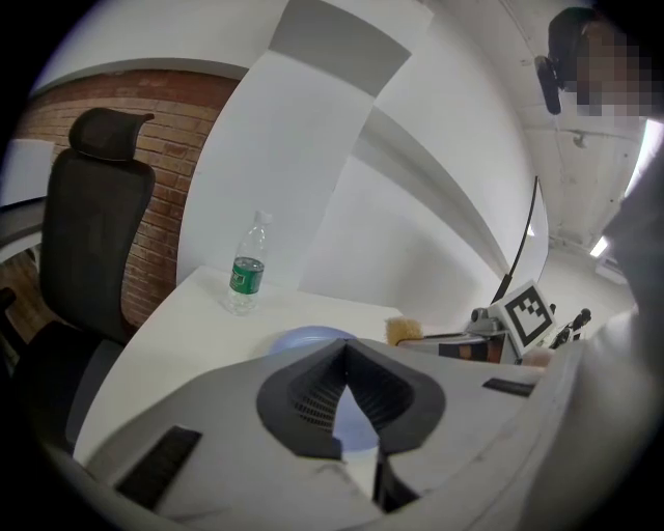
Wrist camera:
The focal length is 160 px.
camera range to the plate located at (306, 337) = 315 millimetres
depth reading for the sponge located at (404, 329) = 185 millimetres
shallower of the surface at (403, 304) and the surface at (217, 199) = The surface at (217, 199)
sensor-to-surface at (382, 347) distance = 94 millimetres
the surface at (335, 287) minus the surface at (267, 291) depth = 344 millimetres
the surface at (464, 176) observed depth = 652 millimetres
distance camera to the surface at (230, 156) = 330 millimetres
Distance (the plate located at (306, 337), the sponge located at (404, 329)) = 216 millimetres
